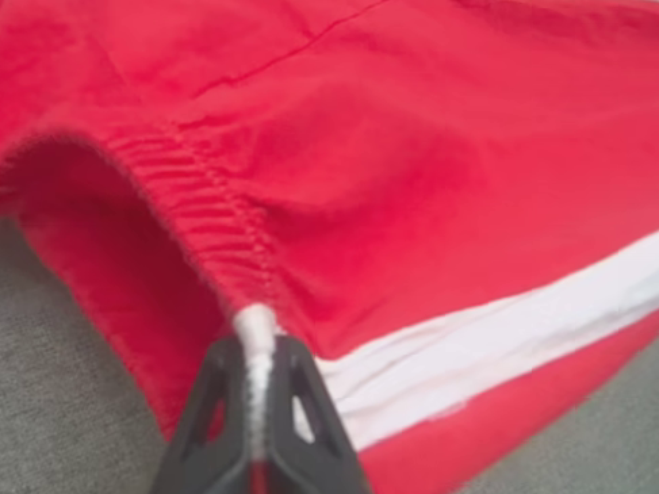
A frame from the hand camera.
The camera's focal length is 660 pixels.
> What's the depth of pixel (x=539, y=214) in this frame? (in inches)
8
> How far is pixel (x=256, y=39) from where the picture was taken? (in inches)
9
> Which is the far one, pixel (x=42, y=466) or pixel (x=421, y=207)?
pixel (x=421, y=207)
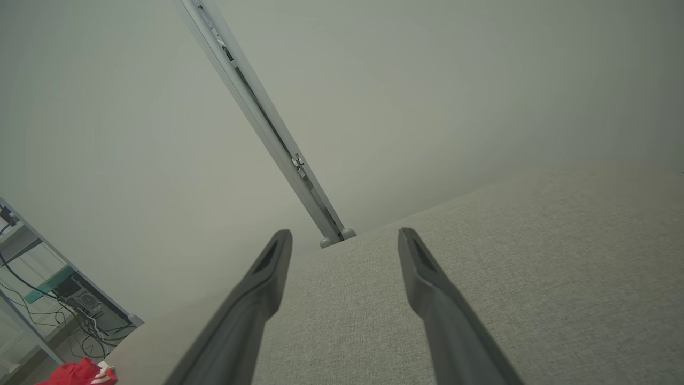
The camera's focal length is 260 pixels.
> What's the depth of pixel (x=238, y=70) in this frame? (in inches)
25
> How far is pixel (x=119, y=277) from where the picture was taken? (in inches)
39
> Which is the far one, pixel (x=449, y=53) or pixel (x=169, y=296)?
pixel (x=169, y=296)
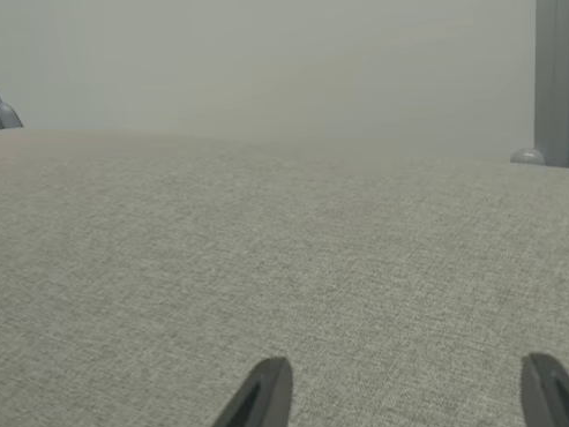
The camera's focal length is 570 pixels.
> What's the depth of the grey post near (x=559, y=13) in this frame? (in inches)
20
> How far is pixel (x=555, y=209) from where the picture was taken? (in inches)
10
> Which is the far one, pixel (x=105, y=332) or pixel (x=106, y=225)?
pixel (x=106, y=225)
